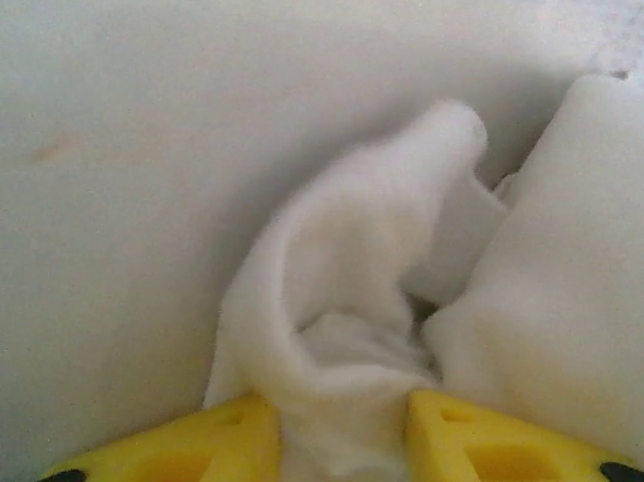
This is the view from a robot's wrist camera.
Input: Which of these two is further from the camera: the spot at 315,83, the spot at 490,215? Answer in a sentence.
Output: The more distant is the spot at 490,215.
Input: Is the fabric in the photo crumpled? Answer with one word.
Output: Yes
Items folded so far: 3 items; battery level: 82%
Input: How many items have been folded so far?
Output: 3 items
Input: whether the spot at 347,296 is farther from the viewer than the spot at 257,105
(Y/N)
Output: Y.
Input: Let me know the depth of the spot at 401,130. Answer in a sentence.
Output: That's 9.3 cm.
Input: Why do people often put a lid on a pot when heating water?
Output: A lid keeps heat in, so the water boils sooner.
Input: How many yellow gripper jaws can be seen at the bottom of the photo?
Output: Two jaws
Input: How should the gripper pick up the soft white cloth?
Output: Pinch a raised fold gently between the jaws and lift it slowly.
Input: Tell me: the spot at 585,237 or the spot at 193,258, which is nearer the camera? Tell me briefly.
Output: The spot at 193,258, I think.
